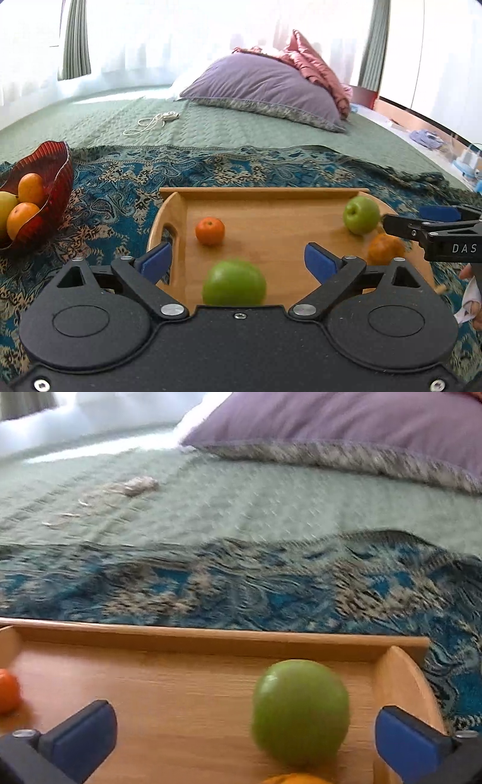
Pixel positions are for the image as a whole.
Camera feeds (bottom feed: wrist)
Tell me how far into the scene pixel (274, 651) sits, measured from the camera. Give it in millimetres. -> 317 millimetres
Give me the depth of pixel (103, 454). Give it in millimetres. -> 1199 millimetres
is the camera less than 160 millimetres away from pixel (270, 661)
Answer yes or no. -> No
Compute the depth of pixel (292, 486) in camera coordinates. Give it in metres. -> 0.727 metres
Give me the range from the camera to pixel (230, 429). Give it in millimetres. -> 893 millimetres
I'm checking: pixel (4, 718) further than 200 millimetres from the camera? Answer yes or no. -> Yes
